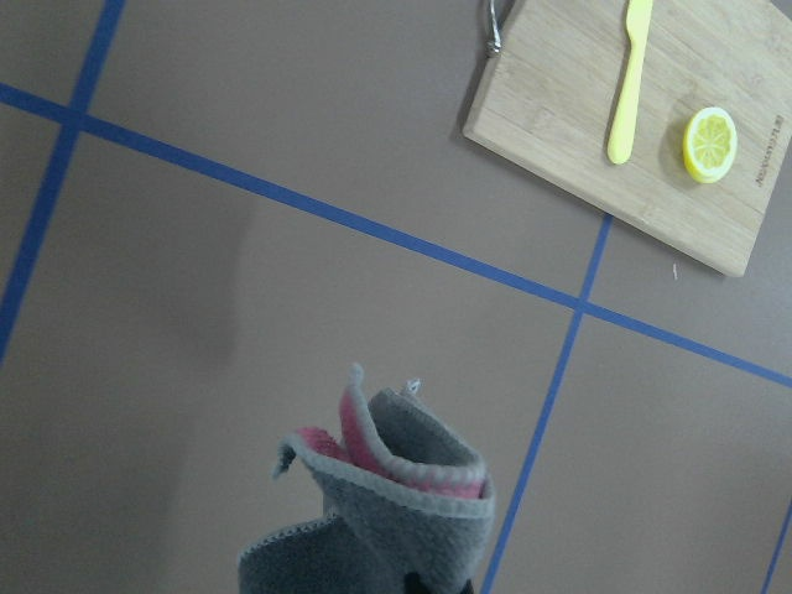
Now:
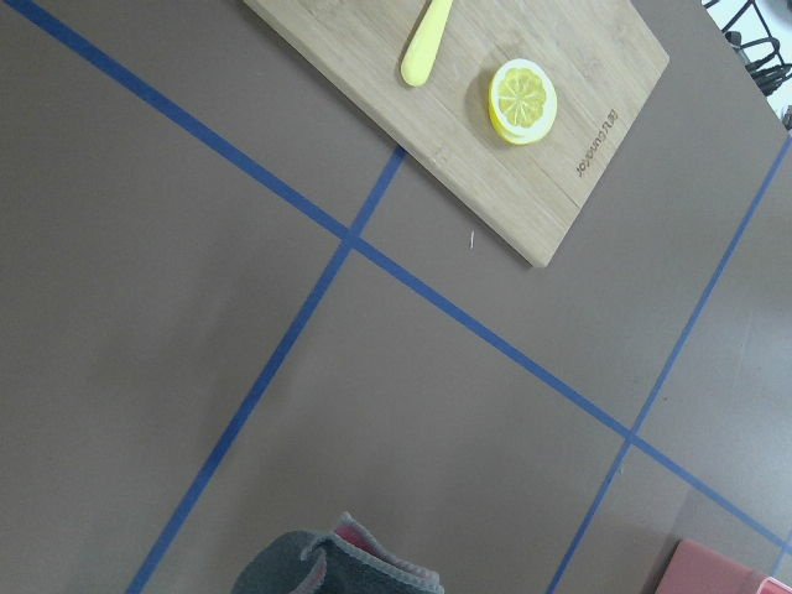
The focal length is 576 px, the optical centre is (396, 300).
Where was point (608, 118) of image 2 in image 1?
[775, 124]
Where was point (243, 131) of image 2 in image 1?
[490, 248]
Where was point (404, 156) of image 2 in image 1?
[611, 221]
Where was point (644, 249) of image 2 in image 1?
out of view
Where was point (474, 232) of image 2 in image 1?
[676, 264]
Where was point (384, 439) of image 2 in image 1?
[632, 462]
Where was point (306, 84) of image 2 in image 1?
[529, 190]
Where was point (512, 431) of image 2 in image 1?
[730, 423]
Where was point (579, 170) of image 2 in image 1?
[758, 180]
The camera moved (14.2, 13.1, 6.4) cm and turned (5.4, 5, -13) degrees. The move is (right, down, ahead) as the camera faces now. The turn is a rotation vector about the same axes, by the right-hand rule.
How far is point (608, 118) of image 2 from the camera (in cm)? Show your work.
Match in image 1: (775, 124)
Lens distortion: small
Corrected for the turn = (775, 124) rotated by (-5.4, -5, 13) degrees = (723, 266)
Shift in y = 266 - 118 = 148 px
Pixels from centre = 266 - 300 = -34 px
Depth = (focal length * move down - pixels from centre * move ahead) / shift = (576 * 13.1 - (-34) * 6.4) / 148 = (7545.6 - (-217.6)) / 148 = 7763.2 / 148 = 52.5 cm
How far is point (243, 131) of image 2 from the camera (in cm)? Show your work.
Match in image 1: (490, 248)
Lens distortion: small
Corrected for the turn = (490, 248) rotated by (-5.4, -5, 13) degrees = (442, 319)
Shift in x = 442 - 243 = 199 px
Pixels from centre = 442 - 396 = 46 px
Depth = (focal length * move right - pixels from centre * move ahead) / shift = (576 * 14.2 - 46 * 6.4) / 199 = (8179.2 - 294.4) / 199 = 7884.8 / 199 = 39.6 cm
